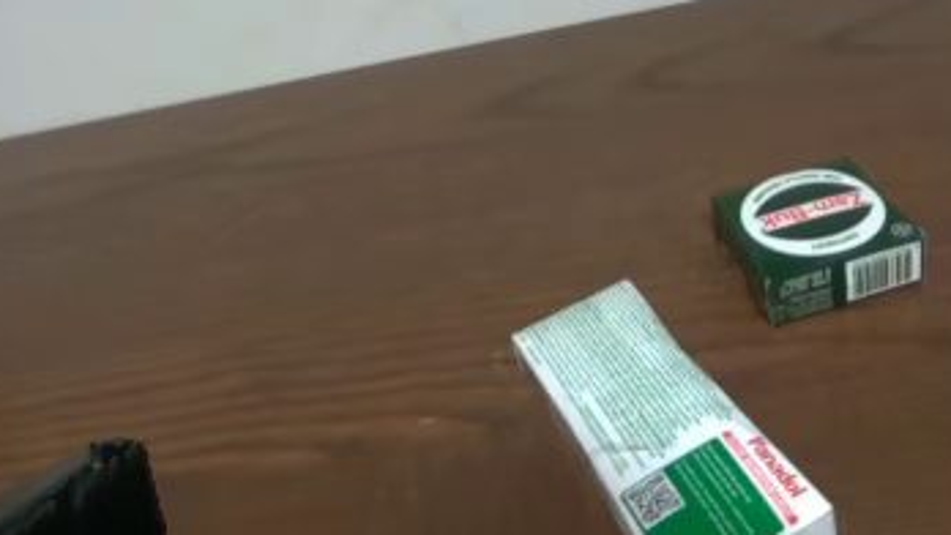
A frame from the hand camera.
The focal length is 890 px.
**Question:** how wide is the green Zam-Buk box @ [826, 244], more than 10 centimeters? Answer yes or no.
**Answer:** no

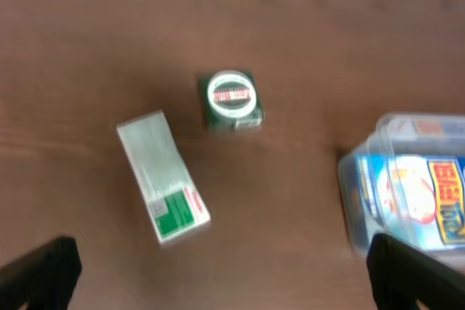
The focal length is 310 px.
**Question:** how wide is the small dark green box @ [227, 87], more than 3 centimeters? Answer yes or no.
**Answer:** yes

